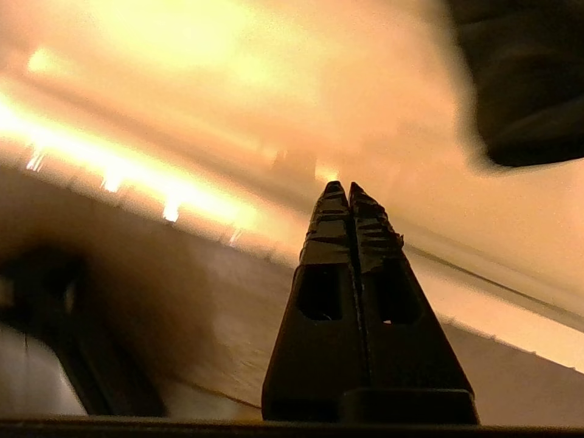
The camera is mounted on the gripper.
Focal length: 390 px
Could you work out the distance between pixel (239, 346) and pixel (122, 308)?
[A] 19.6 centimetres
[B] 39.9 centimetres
A
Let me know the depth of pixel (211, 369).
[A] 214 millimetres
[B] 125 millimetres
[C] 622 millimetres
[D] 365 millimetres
C
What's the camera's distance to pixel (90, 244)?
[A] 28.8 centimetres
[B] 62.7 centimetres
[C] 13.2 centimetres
B
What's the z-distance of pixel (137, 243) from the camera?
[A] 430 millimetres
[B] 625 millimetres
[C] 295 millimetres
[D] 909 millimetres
B
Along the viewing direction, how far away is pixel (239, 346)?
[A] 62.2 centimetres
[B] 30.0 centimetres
A
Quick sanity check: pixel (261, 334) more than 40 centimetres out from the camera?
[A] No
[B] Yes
B
